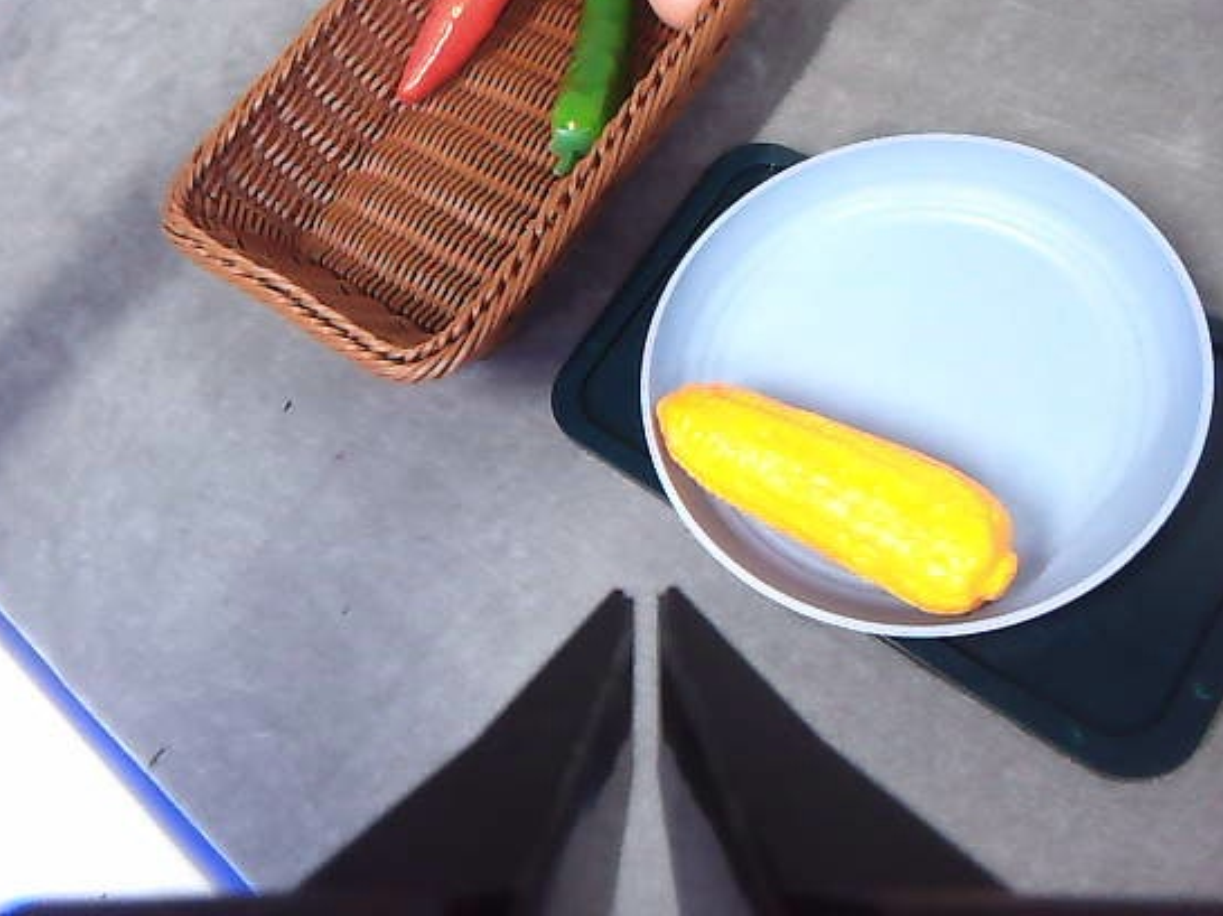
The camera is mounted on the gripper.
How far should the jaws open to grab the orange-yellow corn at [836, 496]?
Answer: ~4.3 cm.
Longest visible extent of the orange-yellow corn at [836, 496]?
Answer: ~13.6 cm.
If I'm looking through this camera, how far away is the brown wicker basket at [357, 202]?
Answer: ~50.4 cm.
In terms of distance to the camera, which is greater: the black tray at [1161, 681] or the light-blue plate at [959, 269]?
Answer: The light-blue plate.
